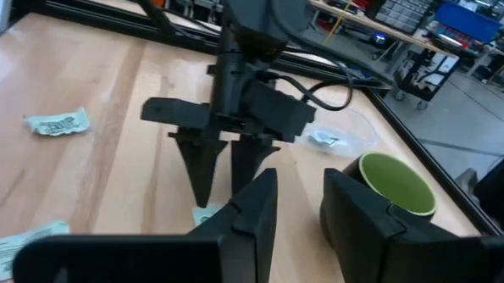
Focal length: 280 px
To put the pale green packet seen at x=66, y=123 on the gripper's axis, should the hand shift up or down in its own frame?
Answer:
down
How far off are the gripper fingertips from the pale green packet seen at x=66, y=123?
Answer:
31.7 cm
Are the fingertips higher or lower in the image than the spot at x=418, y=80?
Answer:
lower
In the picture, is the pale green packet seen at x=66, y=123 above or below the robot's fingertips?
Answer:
above
